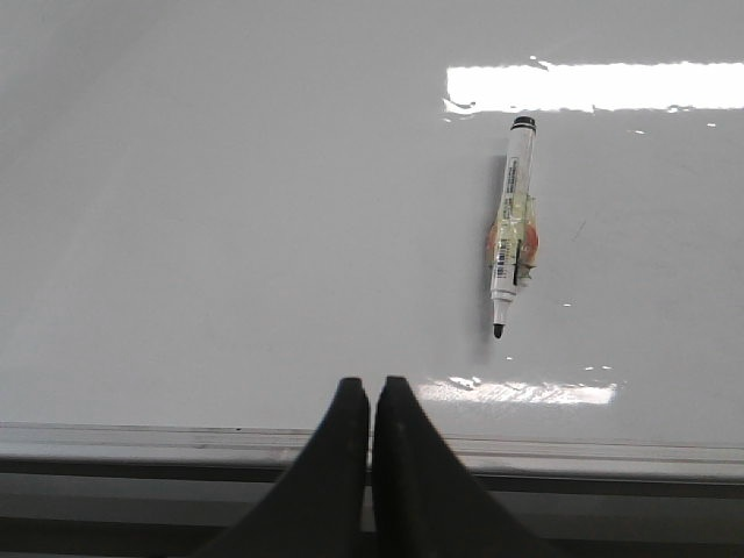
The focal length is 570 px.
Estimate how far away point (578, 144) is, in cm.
37.7
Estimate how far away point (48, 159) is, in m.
0.381
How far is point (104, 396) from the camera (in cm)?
33.5
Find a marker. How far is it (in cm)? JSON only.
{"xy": [513, 238], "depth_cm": 33.6}
